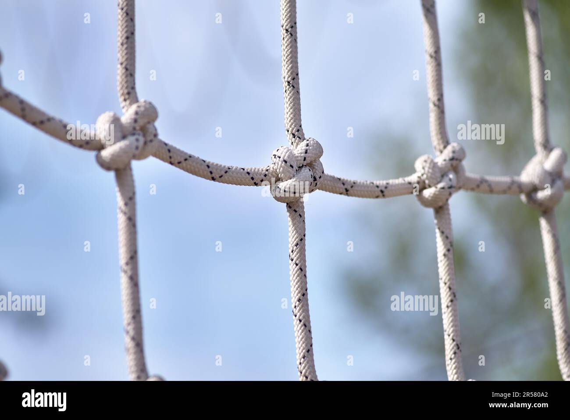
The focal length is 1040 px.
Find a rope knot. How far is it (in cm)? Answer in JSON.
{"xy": [127, 136], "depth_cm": 65.9}
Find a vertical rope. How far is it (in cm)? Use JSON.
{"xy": [130, 275], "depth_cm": 64.8}
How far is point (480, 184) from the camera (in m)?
0.836
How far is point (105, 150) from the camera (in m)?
0.652
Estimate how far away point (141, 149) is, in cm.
66.4
